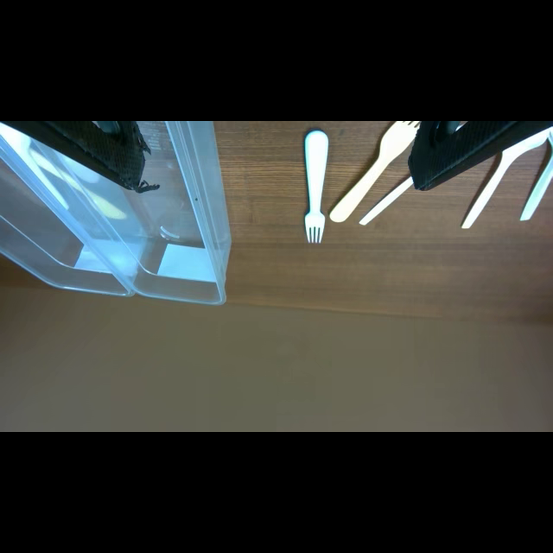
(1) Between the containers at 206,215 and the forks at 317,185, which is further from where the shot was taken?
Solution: forks
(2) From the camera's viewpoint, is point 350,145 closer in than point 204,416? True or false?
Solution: True
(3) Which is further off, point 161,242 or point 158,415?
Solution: point 158,415
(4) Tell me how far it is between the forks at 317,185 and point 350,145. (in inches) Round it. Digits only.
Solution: 2
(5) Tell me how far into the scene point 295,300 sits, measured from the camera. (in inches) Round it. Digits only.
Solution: 23
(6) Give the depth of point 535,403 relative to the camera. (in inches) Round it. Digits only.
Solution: 19
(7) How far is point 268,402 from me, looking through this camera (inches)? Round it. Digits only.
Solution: 21
